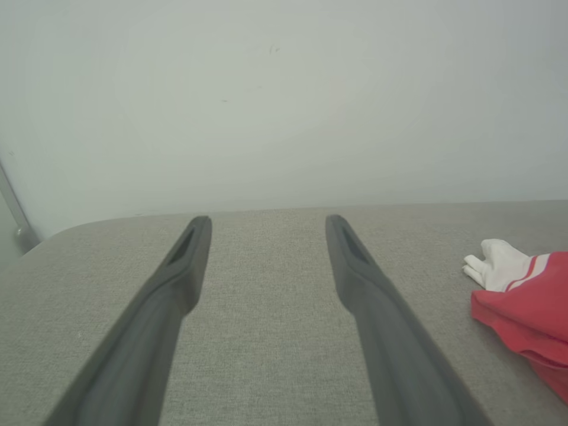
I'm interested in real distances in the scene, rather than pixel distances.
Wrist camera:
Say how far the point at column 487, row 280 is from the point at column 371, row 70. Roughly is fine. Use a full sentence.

From the point at column 487, row 280 to the point at column 371, row 70 it is 444 millimeters.

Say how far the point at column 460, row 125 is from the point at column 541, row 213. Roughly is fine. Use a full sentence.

From the point at column 460, row 125 to the point at column 541, row 213 it is 299 millimeters.

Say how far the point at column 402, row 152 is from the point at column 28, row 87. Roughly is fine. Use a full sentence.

From the point at column 402, row 152 to the point at column 28, row 87 it is 792 millimeters.

